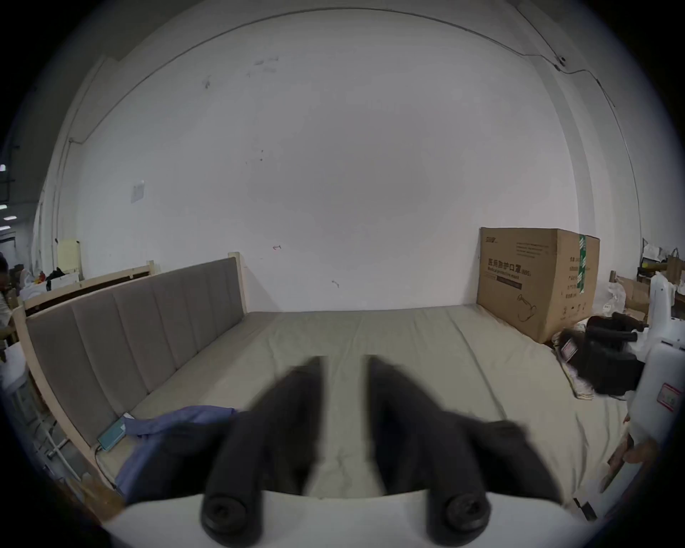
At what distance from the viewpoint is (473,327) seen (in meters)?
0.828

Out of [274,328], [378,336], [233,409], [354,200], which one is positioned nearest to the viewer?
[233,409]

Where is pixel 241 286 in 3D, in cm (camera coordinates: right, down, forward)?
(-61.9, 7.1, 114.2)

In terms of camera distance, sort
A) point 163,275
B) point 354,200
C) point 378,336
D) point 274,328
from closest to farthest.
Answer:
point 163,275, point 378,336, point 274,328, point 354,200

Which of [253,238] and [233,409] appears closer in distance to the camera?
[233,409]

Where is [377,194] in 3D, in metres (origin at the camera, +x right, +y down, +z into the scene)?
(0.192, -0.450, 1.061)

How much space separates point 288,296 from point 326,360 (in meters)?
0.591

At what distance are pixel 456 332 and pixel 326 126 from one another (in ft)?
4.262

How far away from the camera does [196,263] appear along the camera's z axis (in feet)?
3.783

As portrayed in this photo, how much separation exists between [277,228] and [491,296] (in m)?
1.328

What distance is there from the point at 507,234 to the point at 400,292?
2.300 ft

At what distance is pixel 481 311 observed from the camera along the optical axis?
99.9cm

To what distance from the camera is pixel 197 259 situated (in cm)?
114.8

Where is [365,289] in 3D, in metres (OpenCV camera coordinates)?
(0.131, 0.085, 1.163)

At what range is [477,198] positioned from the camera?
1.034 m

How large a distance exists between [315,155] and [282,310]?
0.936m

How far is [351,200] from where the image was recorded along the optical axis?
42.19 inches

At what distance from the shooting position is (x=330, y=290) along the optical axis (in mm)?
1168

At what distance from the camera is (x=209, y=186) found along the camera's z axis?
3.474 feet

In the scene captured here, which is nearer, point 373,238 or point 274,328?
point 274,328

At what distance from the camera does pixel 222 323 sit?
0.891m

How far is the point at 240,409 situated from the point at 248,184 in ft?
3.760

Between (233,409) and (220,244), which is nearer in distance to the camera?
(233,409)
